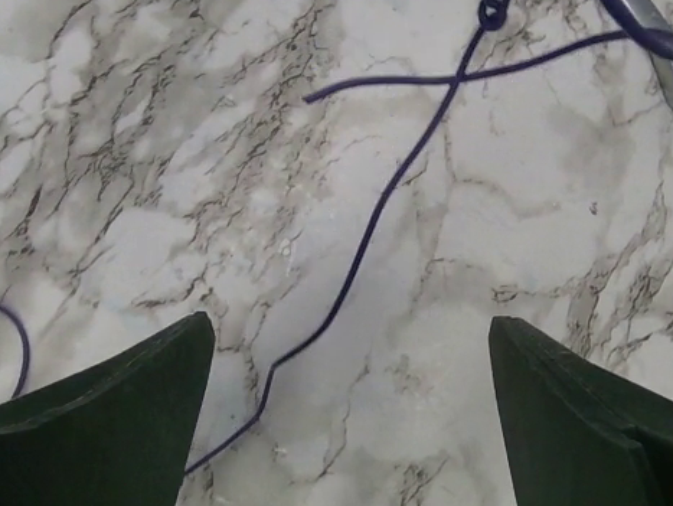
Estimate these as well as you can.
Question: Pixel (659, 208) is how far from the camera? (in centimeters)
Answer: 28.4

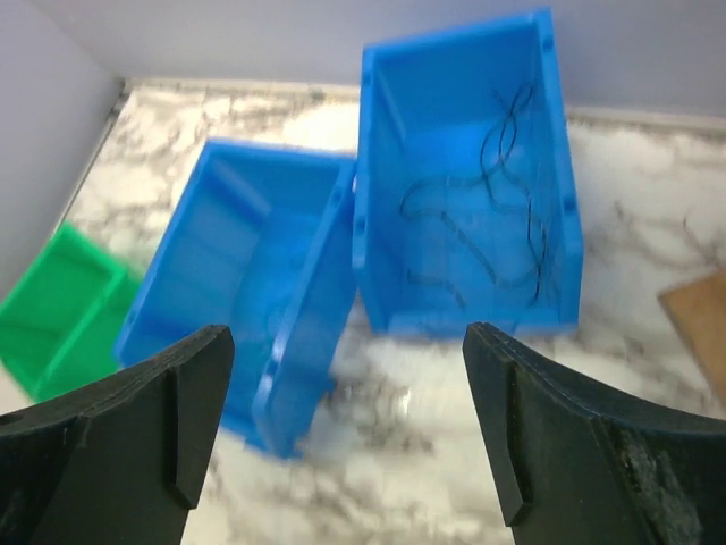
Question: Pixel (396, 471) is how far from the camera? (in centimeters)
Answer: 36.8

